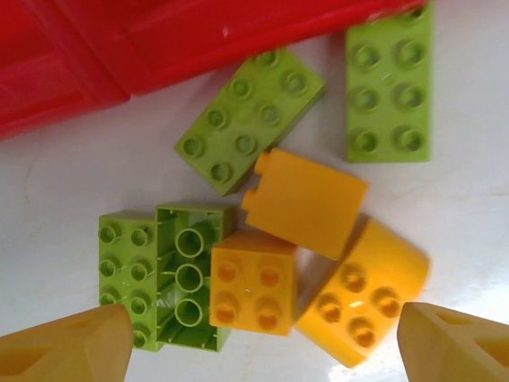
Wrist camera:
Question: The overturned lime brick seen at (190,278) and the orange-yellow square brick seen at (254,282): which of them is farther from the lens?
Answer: overturned lime brick

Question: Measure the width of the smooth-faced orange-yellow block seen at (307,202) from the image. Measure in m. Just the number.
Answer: 0.039

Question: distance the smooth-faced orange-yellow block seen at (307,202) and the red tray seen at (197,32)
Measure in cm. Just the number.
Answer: 7.3

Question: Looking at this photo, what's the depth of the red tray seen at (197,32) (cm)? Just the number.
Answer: 12.3

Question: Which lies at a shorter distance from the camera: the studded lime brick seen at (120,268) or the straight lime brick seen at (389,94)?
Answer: straight lime brick

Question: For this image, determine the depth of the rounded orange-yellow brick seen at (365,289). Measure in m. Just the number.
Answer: 0.143

